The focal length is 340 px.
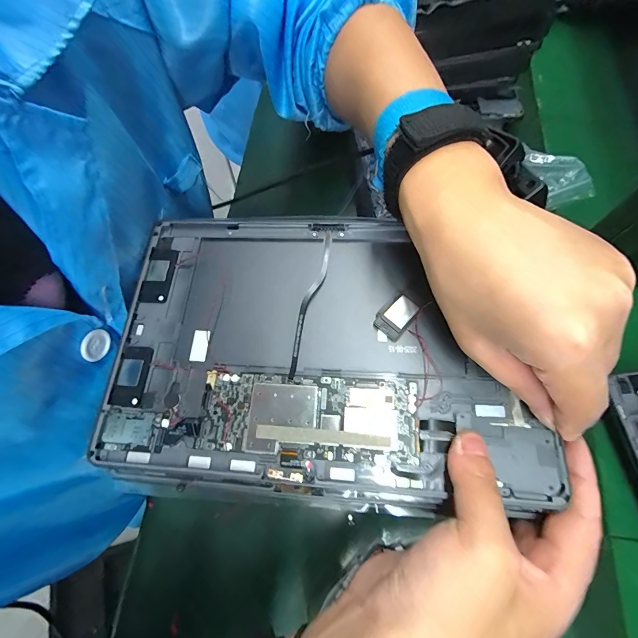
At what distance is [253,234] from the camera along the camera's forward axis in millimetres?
246

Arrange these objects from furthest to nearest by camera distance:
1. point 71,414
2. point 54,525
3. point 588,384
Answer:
point 54,525 → point 71,414 → point 588,384

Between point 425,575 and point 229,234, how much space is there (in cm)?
22.4

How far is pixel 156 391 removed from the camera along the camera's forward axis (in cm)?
21.0

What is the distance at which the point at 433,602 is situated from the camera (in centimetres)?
12.8

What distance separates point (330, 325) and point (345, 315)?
0.039 ft

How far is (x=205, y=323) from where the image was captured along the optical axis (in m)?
0.227

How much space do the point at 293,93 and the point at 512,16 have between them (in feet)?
0.891

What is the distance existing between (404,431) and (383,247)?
0.121 meters

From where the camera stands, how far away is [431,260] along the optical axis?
6.68 inches

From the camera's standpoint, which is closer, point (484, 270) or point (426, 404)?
point (484, 270)

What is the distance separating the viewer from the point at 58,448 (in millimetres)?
189

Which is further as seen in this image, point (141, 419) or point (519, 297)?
point (141, 419)

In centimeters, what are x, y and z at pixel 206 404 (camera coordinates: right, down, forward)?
(-6.6, 5.1, 20.4)

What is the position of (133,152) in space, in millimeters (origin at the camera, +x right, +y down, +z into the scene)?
(-118, -106, 218)

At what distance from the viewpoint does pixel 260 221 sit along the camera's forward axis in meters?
0.246

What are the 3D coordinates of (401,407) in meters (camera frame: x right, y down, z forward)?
(0.046, 0.050, 0.192)

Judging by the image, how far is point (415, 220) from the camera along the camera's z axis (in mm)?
173

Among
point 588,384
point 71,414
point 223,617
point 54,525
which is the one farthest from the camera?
point 223,617

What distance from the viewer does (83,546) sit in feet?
0.770

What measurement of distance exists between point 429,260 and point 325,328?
8.0 centimetres

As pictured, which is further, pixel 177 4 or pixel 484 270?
pixel 177 4

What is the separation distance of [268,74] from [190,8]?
5.8cm
